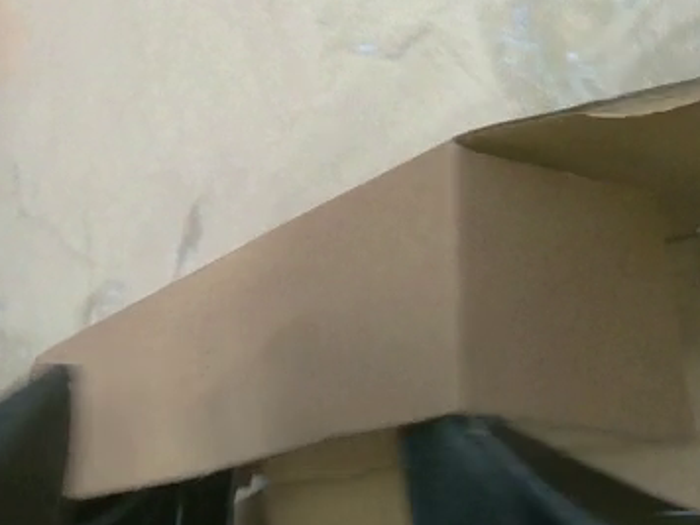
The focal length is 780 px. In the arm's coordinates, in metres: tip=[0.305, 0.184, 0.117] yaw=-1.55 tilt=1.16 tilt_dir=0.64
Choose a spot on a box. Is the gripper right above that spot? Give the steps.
Box: at (606, 274)
Spot straight below the gripper: (270, 379)
Offset right in the picture ≈ 0.048 m
Offset up in the picture ≈ 0.022 m
Picture right, in the arm's axes = (cos(yaw), sin(yaw)) = (cos(-1.55), sin(-1.55)) = (0.021, -1.000)
Picture up, in the arm's axes = (-sin(yaw), cos(yaw)) = (1.000, 0.021)
Move = offset right · picture right + offset up · picture up = 0.048 · (0.021, -1.000) + 0.022 · (1.000, 0.021) = (0.023, -0.048) m
New position = tip + move = (0.305, 0.184) + (0.023, -0.048) = (0.328, 0.136) m
Length of the move = √(0.023² + (-0.048)²) = 0.053 m
Lined up (within 0.02 m)? 0.053 ≥ 0.02, so no
